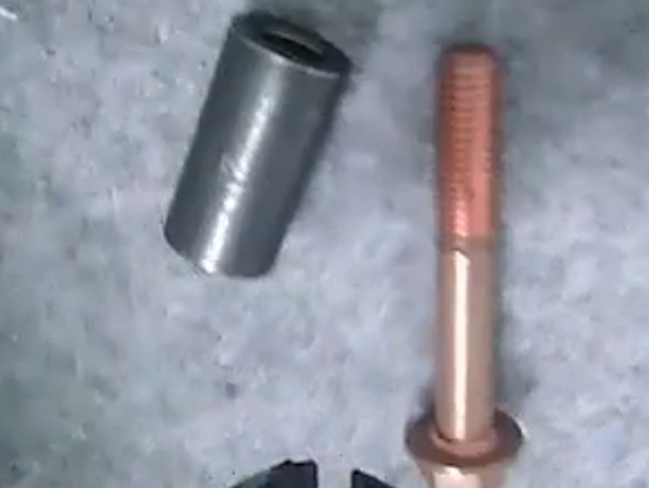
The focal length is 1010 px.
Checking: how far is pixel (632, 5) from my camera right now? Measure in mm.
148 millimeters
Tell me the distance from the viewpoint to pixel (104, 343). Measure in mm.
174 millimeters
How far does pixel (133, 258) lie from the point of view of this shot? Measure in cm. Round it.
17 centimeters
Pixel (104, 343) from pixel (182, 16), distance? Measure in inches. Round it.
2 inches
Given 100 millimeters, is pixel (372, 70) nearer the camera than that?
No
